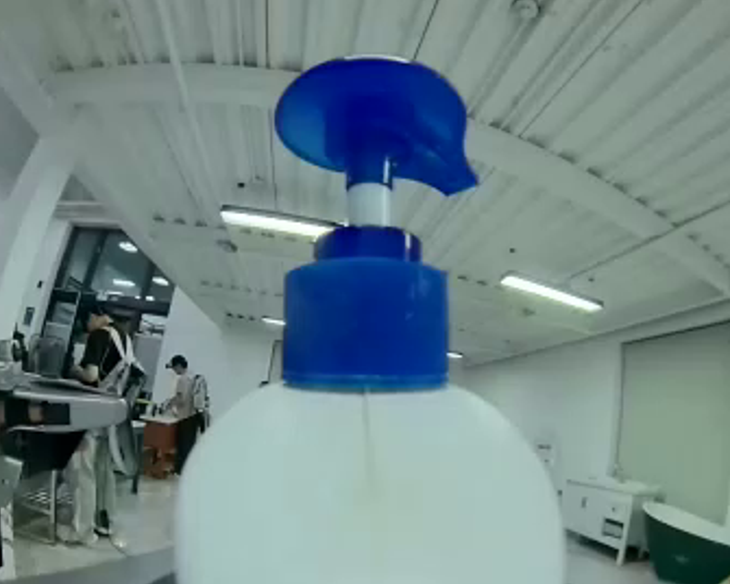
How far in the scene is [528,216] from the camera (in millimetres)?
2501

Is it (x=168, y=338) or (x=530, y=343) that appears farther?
(x=168, y=338)

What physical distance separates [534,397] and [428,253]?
3.269 meters

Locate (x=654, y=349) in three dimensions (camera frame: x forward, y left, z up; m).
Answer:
(3.089, -3.374, -0.484)

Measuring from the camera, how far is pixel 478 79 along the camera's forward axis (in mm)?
1583

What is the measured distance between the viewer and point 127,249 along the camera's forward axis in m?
7.333

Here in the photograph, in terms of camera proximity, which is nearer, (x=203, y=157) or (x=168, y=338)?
(x=203, y=157)

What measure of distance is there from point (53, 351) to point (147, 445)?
390.3 centimetres

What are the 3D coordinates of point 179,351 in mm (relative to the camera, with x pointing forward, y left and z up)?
(6402, 3963, -1137)

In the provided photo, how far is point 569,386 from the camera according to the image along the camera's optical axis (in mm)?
4167

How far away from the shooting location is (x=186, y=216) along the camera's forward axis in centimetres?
317.5

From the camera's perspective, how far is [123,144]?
2.154 meters

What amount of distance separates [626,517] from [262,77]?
4484mm

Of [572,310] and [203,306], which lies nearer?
[572,310]

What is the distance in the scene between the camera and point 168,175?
255.4 cm

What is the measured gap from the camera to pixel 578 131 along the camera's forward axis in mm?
1690

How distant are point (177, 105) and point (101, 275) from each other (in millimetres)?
7419

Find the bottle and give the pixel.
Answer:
(369, 558)
